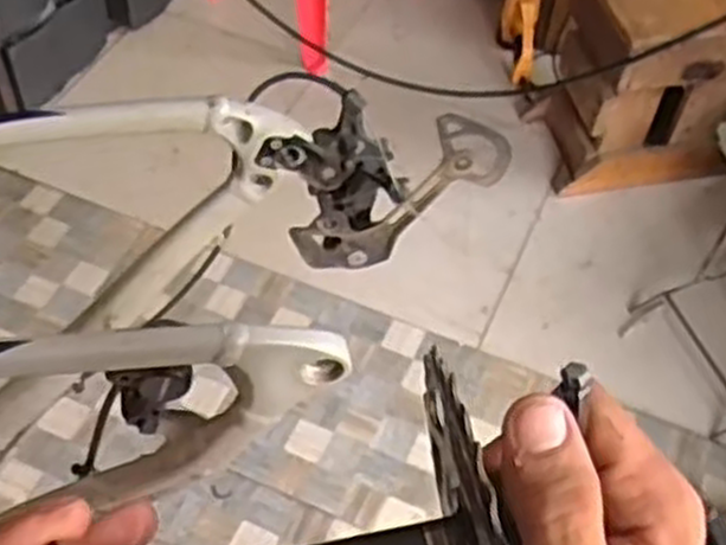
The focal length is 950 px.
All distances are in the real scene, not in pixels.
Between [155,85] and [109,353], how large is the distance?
1919mm

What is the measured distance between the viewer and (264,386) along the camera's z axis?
1.532 ft

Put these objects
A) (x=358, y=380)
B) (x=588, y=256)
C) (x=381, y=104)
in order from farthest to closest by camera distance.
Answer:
(x=381, y=104)
(x=588, y=256)
(x=358, y=380)

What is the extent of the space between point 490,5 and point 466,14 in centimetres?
6.2

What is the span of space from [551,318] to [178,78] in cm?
108.1

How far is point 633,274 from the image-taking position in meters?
1.854

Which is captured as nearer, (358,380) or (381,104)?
(358,380)

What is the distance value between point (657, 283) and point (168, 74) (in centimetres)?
122.5

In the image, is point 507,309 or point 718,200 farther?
point 718,200

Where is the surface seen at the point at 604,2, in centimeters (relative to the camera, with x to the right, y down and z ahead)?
(43.6, -48.7, 171.8)

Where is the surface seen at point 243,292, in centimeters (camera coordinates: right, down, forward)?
(-22.0, 3.6, 173.9)

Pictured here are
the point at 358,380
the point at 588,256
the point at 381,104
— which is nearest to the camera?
the point at 358,380

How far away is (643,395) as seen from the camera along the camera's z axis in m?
1.739

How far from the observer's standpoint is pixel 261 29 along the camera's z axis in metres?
2.276

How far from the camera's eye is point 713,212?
2.002 m

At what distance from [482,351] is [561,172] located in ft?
1.636

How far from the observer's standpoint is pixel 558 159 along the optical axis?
1.999 m

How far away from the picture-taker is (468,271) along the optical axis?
5.986ft

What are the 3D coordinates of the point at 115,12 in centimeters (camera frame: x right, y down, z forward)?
(-55.9, -58.7, 213.8)

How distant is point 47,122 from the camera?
20.88 inches

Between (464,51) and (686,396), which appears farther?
(464,51)

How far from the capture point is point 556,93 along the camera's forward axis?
196.7 cm

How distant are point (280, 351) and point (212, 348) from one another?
36 millimetres
